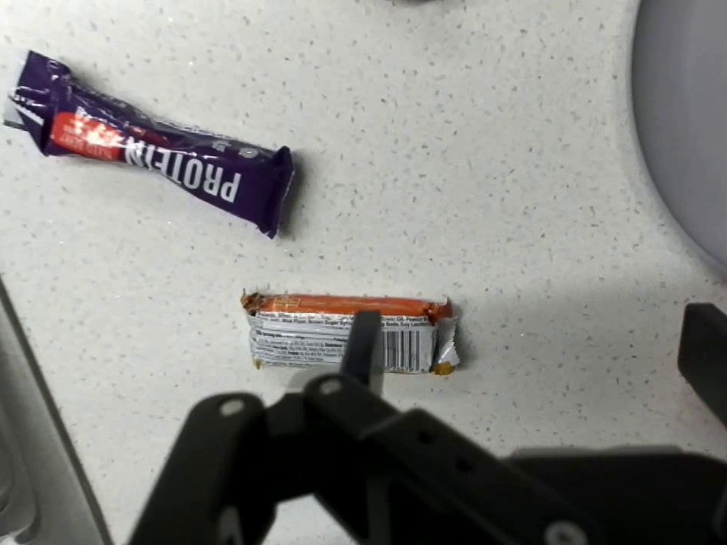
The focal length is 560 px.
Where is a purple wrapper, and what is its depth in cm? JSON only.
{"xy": [82, 122], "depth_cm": 27.3}
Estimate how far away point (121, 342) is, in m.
0.34
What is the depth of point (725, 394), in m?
0.14
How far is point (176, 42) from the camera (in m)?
0.28
